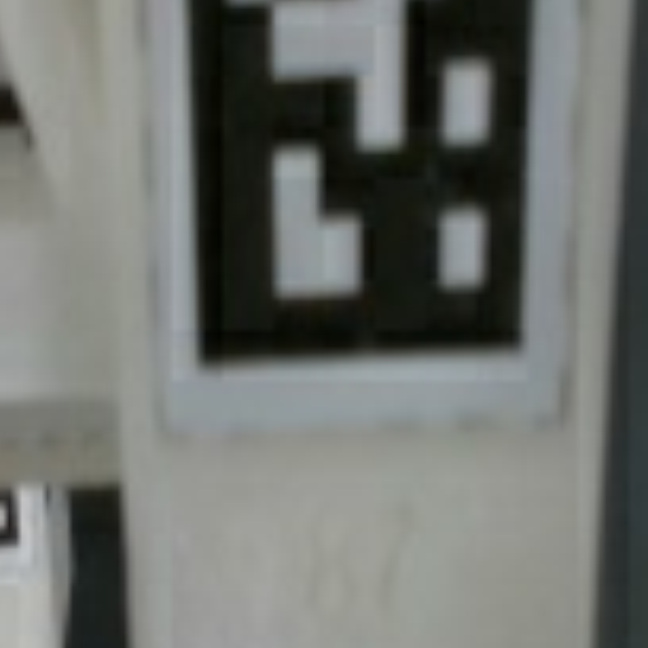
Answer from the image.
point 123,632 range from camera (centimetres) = 23
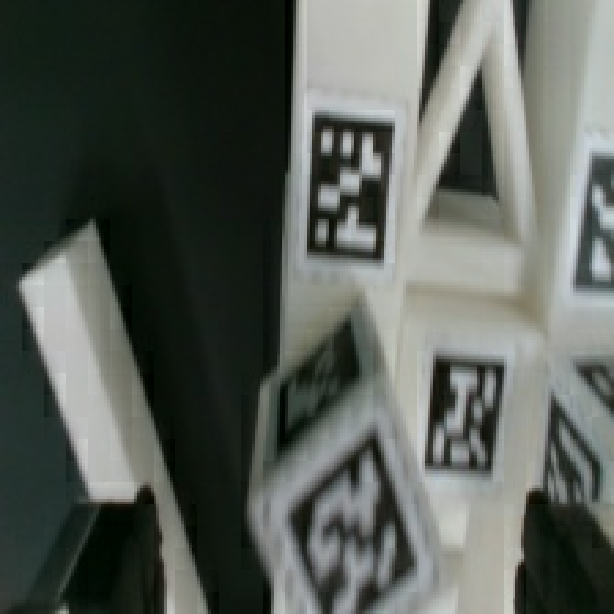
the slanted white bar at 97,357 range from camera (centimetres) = 18
